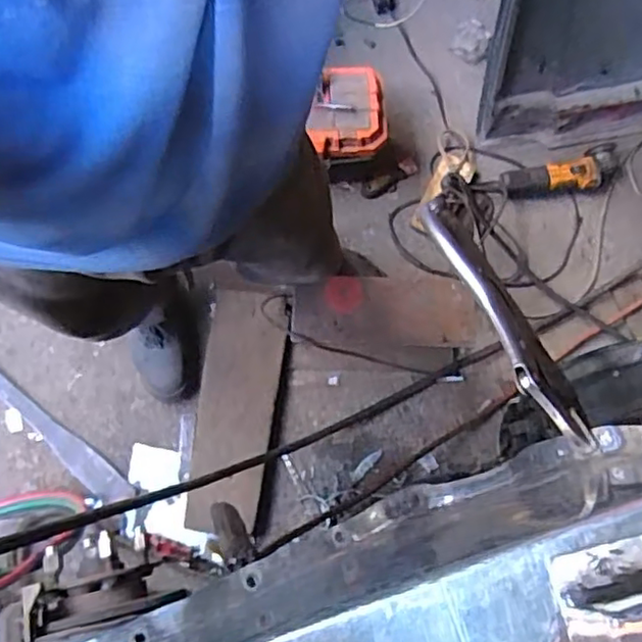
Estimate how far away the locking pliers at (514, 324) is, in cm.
45.0
